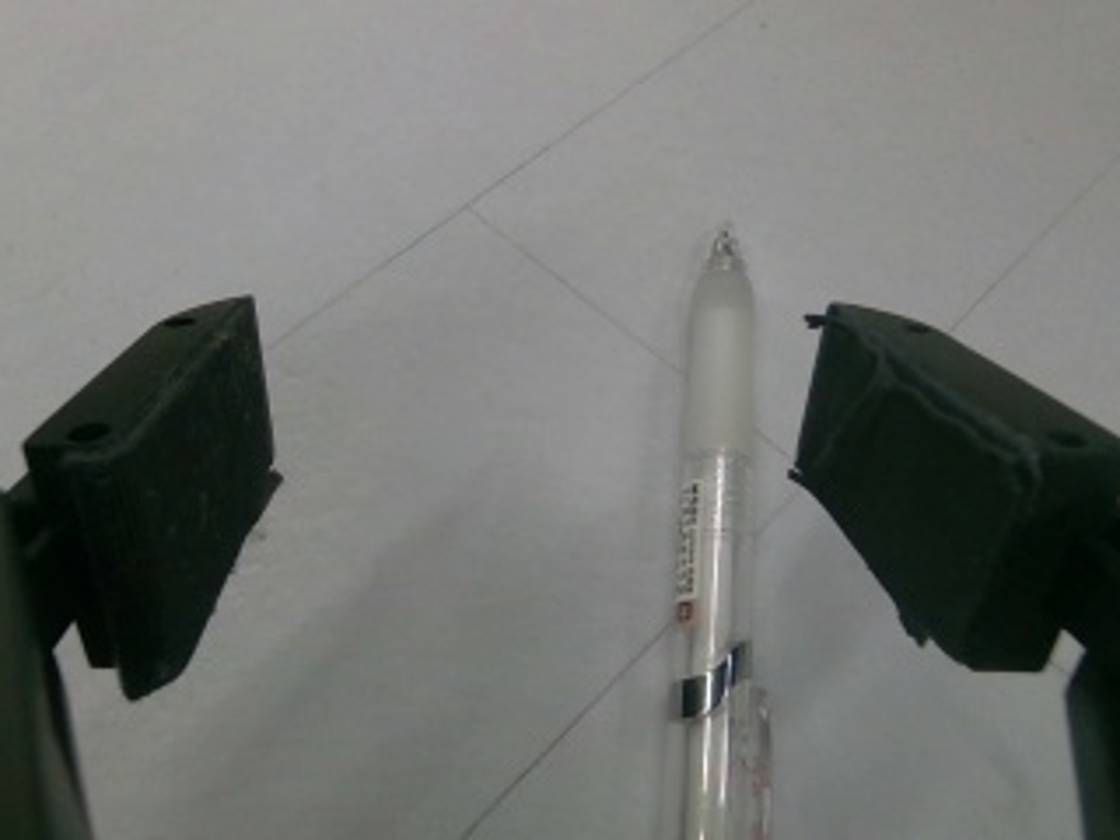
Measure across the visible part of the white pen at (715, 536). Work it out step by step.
Actual span ≈ 1.2 cm
Endpoints: (681, 537), (751, 535)
Span in the image = sqrt((751 - 681)^2 + (537 - 535)^2) = 70 px
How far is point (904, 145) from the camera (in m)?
0.17
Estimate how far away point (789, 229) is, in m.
0.16
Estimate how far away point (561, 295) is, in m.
0.16
